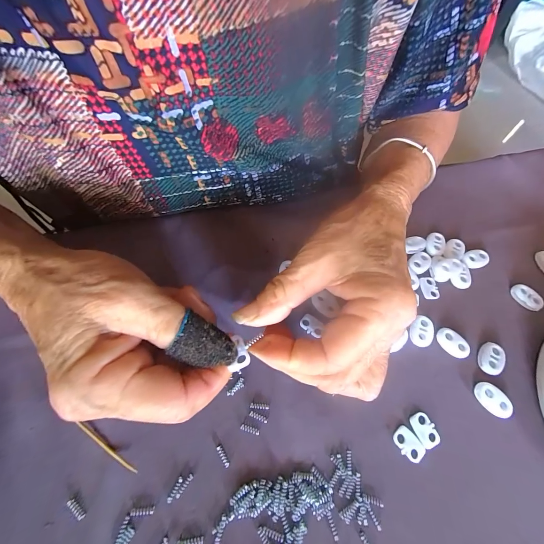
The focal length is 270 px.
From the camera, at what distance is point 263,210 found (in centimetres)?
23.4

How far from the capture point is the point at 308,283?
0.140 m

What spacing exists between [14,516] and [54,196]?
202mm

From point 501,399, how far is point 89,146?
1.006 feet

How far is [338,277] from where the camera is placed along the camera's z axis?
0.458 ft

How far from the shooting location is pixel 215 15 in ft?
0.397

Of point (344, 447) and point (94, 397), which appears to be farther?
point (344, 447)

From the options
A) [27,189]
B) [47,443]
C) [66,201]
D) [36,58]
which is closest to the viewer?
[36,58]

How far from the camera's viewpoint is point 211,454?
155 millimetres

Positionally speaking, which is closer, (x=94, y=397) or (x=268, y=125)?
(x=94, y=397)

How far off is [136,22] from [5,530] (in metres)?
0.251

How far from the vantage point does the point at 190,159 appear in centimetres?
18.1

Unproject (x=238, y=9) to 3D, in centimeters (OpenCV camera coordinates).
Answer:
(-1.6, -12.3, 12.4)

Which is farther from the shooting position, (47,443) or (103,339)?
(47,443)

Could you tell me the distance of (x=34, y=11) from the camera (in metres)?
0.109

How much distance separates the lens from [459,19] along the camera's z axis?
174 millimetres

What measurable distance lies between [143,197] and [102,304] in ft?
0.384

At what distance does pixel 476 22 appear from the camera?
0.559ft

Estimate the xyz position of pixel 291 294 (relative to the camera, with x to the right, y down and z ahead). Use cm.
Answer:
(1.0, 1.2, 13.8)

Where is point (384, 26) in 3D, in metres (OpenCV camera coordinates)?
(0.071, -0.155, 0.168)

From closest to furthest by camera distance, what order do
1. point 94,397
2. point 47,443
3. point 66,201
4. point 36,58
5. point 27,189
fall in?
point 94,397 → point 36,58 → point 47,443 → point 27,189 → point 66,201

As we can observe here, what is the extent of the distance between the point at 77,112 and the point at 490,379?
0.996ft

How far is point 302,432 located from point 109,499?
0.109 meters
